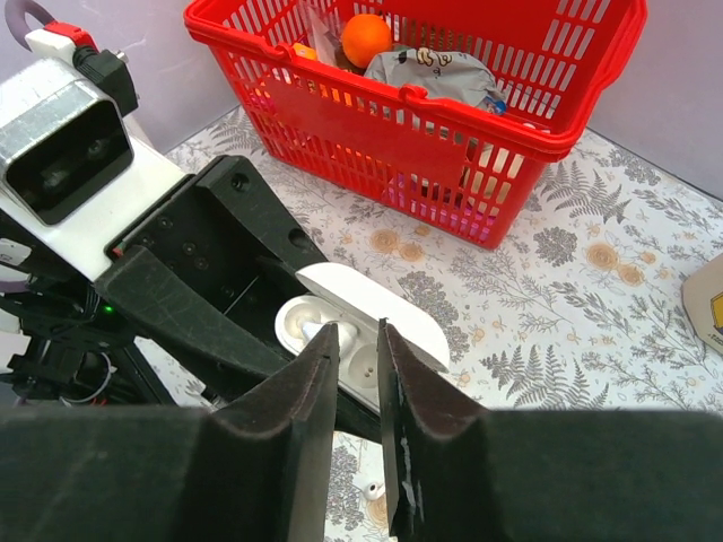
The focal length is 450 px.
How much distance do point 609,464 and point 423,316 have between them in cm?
12.2

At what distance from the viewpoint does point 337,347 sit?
5.06 inches

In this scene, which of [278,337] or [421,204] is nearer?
[278,337]

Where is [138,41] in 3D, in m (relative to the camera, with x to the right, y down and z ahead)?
(-0.324, -0.340, 0.636)

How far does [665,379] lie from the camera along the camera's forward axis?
0.50 meters

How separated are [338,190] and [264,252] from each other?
49.3cm

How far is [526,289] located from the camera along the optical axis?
0.57 m

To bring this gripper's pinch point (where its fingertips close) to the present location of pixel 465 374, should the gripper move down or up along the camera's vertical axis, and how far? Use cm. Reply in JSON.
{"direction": "down", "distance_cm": 9.7}

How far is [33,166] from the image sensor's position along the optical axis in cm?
13.3

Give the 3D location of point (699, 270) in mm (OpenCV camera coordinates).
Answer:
(408, -7, 530)

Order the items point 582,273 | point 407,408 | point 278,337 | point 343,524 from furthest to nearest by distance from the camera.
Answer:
1. point 582,273
2. point 343,524
3. point 278,337
4. point 407,408

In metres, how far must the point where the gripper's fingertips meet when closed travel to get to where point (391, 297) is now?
0.02

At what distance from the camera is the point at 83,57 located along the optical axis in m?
0.16

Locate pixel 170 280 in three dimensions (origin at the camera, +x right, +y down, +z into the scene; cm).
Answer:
(-7.1, 0.2, 16.3)

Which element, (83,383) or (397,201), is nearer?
(83,383)

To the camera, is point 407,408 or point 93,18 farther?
point 93,18

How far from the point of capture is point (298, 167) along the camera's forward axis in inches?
27.13

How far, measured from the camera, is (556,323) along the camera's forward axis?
0.54m

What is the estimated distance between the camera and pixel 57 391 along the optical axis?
45.5cm

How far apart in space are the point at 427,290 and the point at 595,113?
15.93 inches

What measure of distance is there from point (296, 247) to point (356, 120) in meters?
0.35

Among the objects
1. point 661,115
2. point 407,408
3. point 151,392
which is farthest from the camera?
point 661,115

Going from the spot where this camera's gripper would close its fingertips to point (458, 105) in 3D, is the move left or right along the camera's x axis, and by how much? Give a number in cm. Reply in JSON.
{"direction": "right", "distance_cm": 8.6}

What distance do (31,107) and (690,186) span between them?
0.76 m

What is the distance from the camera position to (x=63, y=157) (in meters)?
0.14

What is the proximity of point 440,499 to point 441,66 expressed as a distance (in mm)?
572

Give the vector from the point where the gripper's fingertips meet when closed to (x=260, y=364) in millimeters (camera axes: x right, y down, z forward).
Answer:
(-37, 14, 18)
